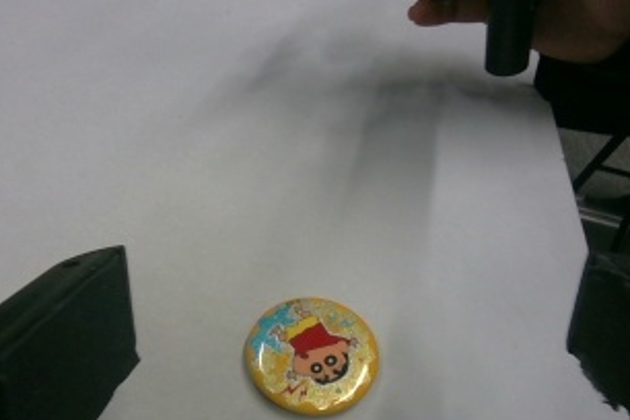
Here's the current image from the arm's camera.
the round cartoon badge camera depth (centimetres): 14.9
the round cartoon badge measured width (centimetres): 4.4
